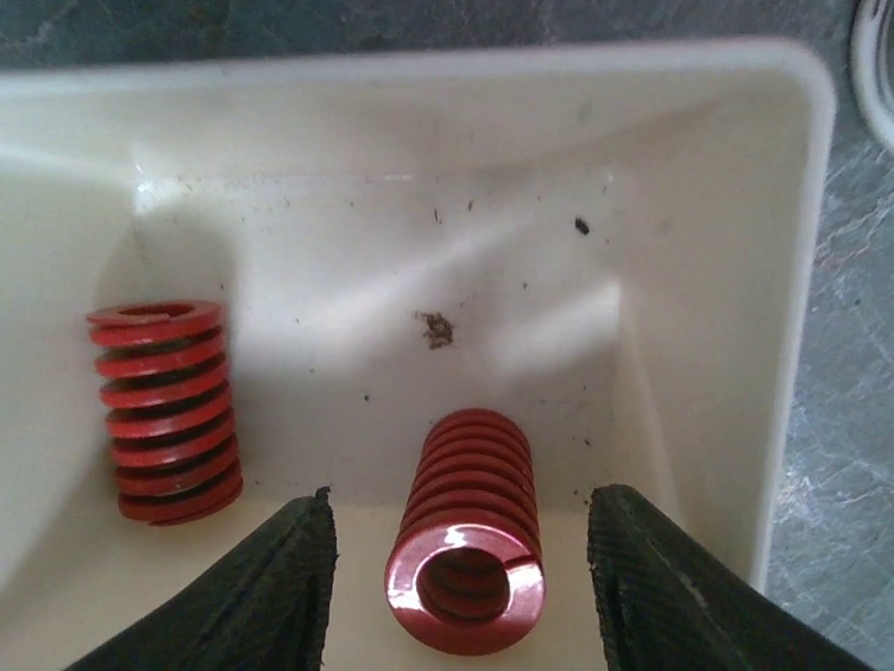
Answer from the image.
how far away is the red spring located at (464, 573) from the camera in this shot
Close to 10.7 cm.
Sideways adjustment for the white bin located at (274, 189)?
That's 4.2 cm to the left.
how to center the jaws on the red spring located at (464, 573)? left or right, up or down, how much
The move is 0.5 cm to the right and 1.5 cm down.
In gripper-forward terms, how far away is the white bin located at (274, 189) from the tips?
Still 7.2 cm.
